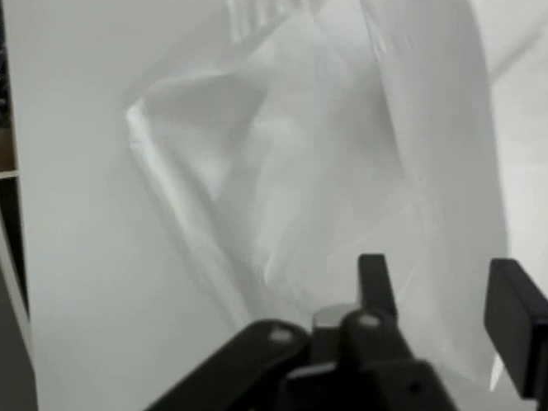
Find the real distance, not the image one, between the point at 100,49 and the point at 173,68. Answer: 3.6 inches
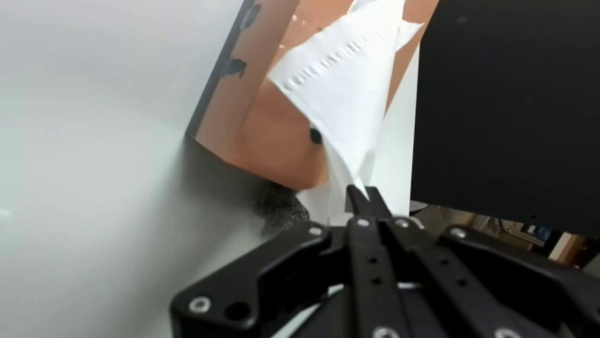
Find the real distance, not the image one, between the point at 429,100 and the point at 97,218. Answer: 22.8 inches
